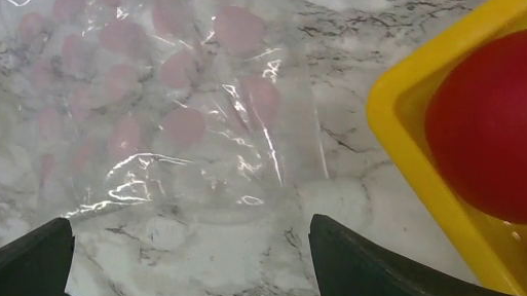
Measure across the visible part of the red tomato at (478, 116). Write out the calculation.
Real size ≈ 6.5 cm
Edges: (478, 48), (478, 209)
Apparent size = 209 - 48 = 161 px
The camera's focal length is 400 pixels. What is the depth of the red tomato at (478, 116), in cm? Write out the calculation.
Distance from the camera = focal length * real size / apparent size = 400 * 6.5 / 161 = 16.1 cm
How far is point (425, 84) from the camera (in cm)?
16.7
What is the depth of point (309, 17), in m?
0.238
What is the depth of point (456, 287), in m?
0.080
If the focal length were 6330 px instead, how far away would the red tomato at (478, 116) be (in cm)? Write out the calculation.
Distance from the camera = focal length * real size / apparent size = 6330 * 6.5 / 161 = 255.6 cm
